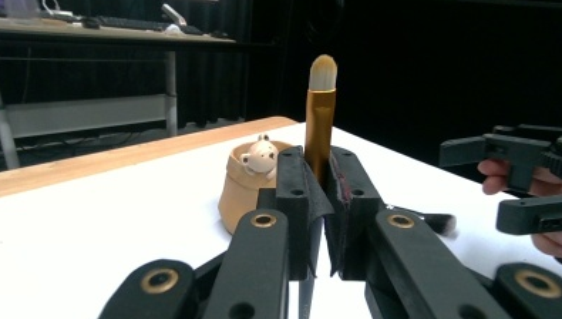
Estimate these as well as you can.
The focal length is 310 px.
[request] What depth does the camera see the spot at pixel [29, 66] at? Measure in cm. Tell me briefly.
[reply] That's 131 cm.
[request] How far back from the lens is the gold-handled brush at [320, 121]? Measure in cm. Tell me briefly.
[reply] I'd say 10 cm.
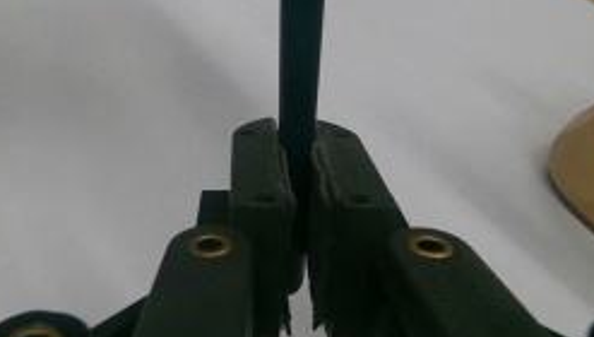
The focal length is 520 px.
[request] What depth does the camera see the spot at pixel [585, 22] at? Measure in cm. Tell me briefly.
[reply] That's 35 cm.
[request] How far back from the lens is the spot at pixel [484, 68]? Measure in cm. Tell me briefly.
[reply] I'd say 28 cm.
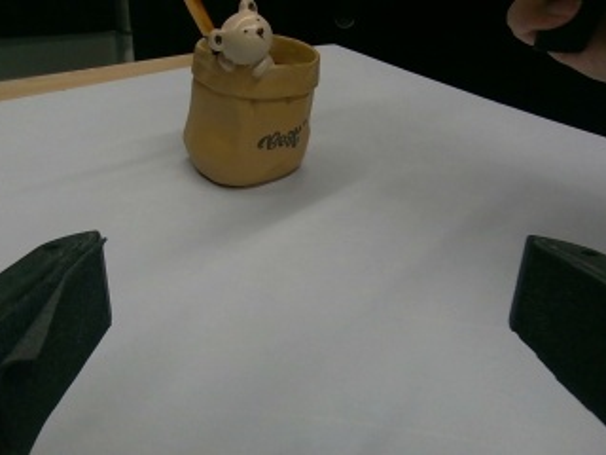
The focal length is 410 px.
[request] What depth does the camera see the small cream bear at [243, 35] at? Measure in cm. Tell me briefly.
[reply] That's 20 cm.
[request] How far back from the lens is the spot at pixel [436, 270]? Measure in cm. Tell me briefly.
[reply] I'd say 24 cm.
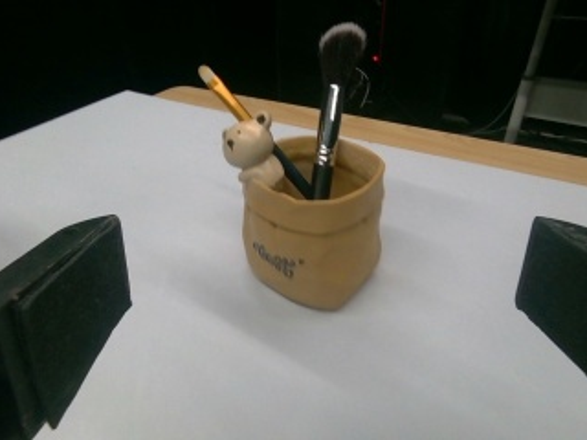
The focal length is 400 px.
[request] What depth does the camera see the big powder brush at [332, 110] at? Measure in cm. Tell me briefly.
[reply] That's 22 cm.
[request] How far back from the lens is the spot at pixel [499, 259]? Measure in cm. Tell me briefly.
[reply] I'd say 25 cm.
